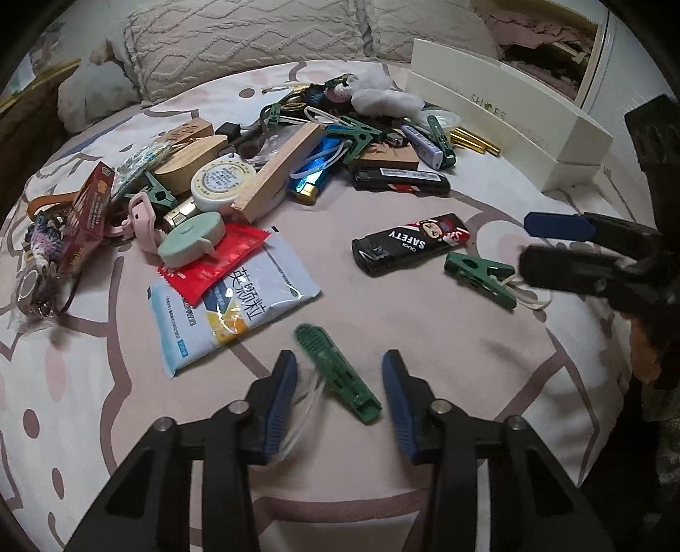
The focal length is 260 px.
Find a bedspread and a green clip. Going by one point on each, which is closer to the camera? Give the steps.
Bedspread: at (313, 497), depth ≈ 8.6 cm
Green clip: at (334, 367), depth ≈ 11.5 cm
Depths: 8.6 < 11.5
Closer: bedspread
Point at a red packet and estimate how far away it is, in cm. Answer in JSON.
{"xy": [194, 278], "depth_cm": 13.4}
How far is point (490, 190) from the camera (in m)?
0.203
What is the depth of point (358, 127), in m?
0.205
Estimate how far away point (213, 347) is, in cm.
11.9
